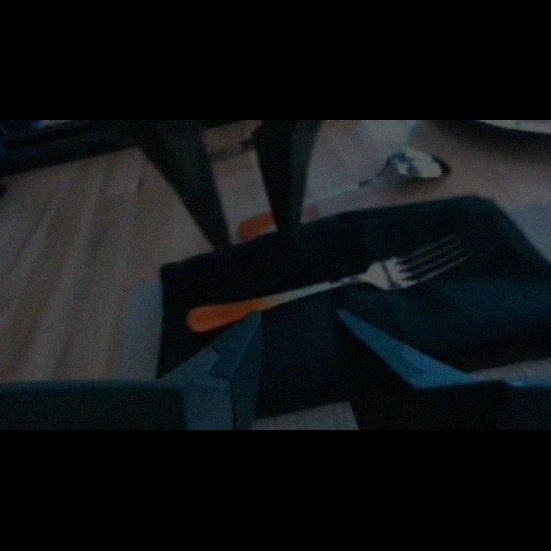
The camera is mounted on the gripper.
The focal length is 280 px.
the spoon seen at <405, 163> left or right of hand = right
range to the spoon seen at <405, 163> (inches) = 10
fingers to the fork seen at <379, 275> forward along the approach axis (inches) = 3
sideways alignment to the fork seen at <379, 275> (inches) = right 2
